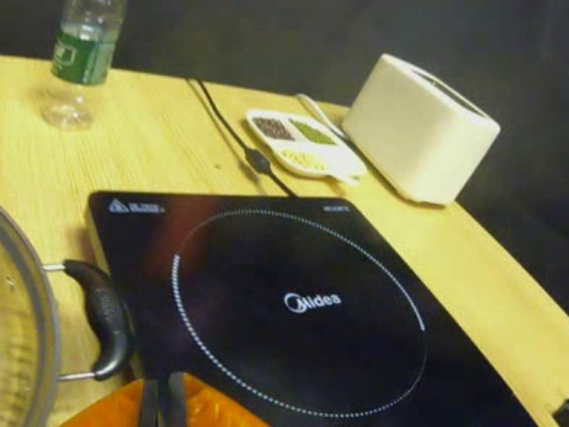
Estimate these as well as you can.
The distance between the lens and the surface at 265,333 is 0.292 meters.
From the lens, the surface at 384,316 is about 0.357 meters away.
The distance from the camera to the surface at 195,12 minus the distance to the surface at 329,395 comes out to 0.433 meters.
Looking through the camera, the surface at 534,111 is about 0.999 meters away.
The distance from the camera to the surface at 205,31 is 0.742 meters.
